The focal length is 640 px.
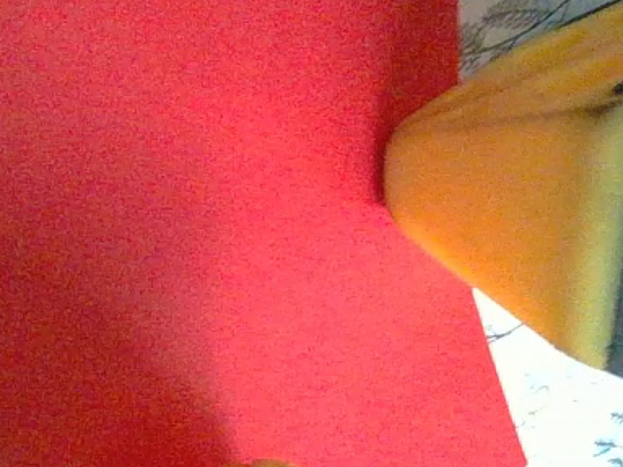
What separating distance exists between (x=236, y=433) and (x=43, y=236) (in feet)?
0.149

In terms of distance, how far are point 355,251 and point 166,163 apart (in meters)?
0.037

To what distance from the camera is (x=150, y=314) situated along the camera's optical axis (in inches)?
3.26

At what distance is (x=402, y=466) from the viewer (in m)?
0.128

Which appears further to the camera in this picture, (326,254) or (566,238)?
(326,254)

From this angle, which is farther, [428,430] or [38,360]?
[428,430]

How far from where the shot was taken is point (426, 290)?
0.117 metres

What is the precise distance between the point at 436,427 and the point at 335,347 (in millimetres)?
39

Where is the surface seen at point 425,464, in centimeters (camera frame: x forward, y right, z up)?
(13.3, 2.4, -4.8)

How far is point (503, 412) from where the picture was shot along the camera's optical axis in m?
0.150

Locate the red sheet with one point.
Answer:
(90, 165)

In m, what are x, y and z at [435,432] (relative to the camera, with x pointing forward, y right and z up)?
(0.132, 0.025, -0.041)

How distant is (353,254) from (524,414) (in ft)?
0.281

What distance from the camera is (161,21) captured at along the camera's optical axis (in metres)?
0.074

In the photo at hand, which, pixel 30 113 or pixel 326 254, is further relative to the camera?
pixel 326 254

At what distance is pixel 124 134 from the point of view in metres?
0.074

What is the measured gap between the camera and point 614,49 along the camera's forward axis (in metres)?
0.086

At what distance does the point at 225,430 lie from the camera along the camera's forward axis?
0.315ft
